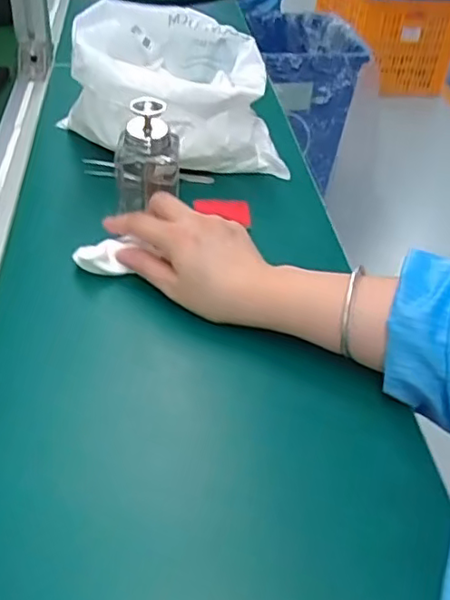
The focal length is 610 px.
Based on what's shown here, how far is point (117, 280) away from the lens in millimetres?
496

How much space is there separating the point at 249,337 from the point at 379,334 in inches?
3.75

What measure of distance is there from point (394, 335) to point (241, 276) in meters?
0.115

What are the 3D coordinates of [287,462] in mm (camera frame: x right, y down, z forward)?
(46, 119, 460)

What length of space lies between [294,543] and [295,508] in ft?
0.078

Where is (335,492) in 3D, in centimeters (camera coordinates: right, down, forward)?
(7.9, 13.8, 45.0)

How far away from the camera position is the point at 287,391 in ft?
1.492

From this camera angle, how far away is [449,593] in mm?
328

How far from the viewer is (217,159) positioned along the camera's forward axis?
2.024ft

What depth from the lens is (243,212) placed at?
1.881 feet

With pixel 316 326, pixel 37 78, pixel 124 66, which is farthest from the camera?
pixel 37 78

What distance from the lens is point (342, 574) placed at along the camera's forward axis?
44.4cm

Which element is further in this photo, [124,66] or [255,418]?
[124,66]

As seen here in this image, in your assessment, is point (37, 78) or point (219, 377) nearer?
point (219, 377)

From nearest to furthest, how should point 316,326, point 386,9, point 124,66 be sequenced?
point 316,326, point 124,66, point 386,9

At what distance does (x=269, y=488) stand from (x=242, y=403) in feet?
0.213

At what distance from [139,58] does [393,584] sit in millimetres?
546

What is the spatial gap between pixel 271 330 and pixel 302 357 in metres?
0.030

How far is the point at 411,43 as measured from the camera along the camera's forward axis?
2.581 metres

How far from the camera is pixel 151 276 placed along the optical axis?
0.480 meters

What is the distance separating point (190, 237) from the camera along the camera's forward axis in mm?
460

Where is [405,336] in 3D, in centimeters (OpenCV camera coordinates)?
(11.7, 2.4, 40.1)

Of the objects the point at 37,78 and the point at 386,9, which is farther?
the point at 386,9
